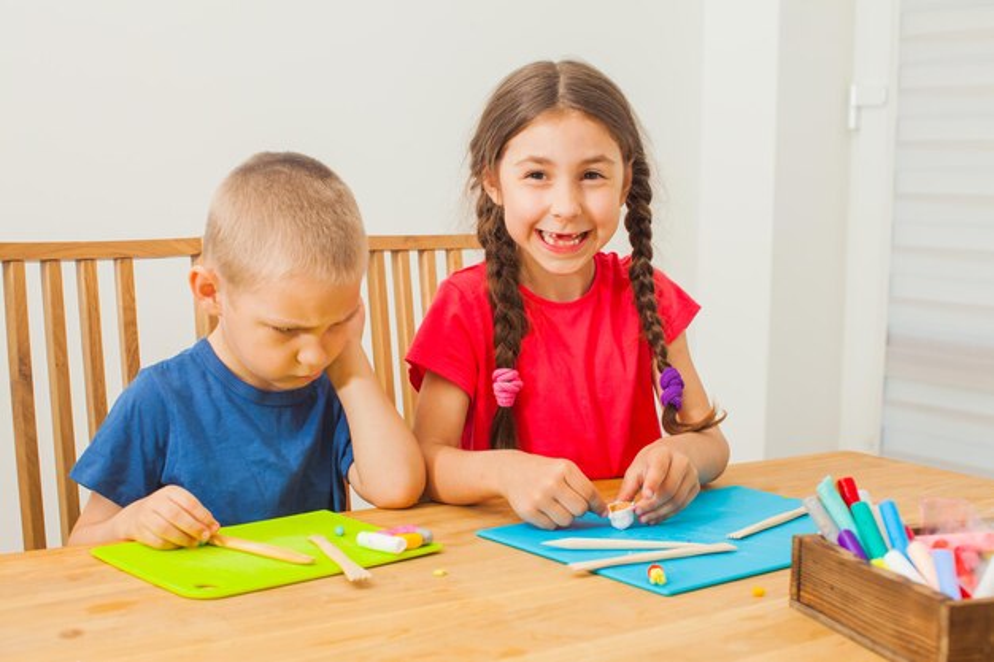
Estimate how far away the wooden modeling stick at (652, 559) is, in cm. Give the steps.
Opposite edges: (569, 569), (732, 545)
Physical size across the view ≈ 14.0 cm
Size in the image = √((732 − 569)² + (569 − 545)²) = 165 px
Focal length ≈ 1220 px
Depth = focal length × physical size ÷ size in the image = 1220 × 14.0 ÷ 165 = 103.5 cm
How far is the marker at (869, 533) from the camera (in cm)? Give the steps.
Opposite edges: (856, 502), (879, 558)
Physical size across the view ≈ 4.4 cm
Size in the image = √((879 − 856)² + (558 − 502)²) = 61 px
Depth = focal length × physical size ÷ size in the image = 1220 × 4.4 ÷ 61 = 88.0 cm
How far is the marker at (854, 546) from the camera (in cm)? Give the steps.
Opposite edges: (836, 538), (867, 556)
Physical size across the view ≈ 2.6 cm
Size in the image = √((867 − 836)² + (556 − 538)²) = 36 px
Depth = focal length × physical size ÷ size in the image = 1220 × 2.6 ÷ 36 = 88.1 cm
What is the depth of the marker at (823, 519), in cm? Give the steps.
Opposite edges: (807, 497), (836, 542)
Physical size across the view ≈ 4.0 cm
Size in the image = √((836 − 807)² + (542 − 497)²) = 54 px
Depth = focal length × physical size ÷ size in the image = 1220 × 4.0 ÷ 54 = 90.4 cm
